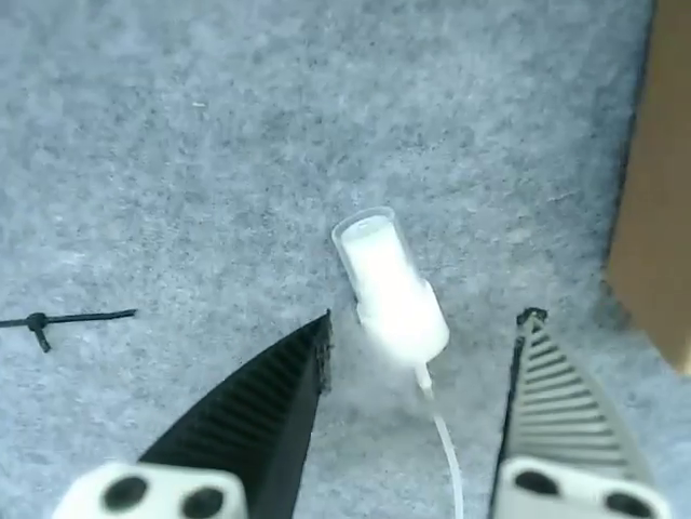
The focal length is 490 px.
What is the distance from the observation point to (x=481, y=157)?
4.89 inches

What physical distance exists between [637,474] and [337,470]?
0.134 meters

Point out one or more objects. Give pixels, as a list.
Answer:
- small black tie (43, 320)

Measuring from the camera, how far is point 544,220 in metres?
0.132

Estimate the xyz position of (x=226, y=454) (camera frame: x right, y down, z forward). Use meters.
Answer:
(-0.021, 0.035, 0.087)

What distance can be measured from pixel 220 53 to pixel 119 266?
0.071 m

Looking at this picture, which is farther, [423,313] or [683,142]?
[423,313]

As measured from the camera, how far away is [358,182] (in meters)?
0.129

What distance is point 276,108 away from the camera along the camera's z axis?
120 millimetres

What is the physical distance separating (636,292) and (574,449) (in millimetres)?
54

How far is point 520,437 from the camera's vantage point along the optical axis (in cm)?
8.6

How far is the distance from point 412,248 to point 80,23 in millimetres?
99

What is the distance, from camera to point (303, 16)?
0.110m

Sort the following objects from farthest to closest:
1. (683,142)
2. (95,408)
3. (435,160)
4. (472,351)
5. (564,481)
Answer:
(95,408)
(472,351)
(435,160)
(683,142)
(564,481)

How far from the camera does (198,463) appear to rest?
8.4 centimetres

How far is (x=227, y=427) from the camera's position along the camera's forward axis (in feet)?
0.306

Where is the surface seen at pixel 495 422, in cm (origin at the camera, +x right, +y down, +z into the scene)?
(5.3, 5.8, 17.3)

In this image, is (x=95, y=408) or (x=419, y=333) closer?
(x=419, y=333)
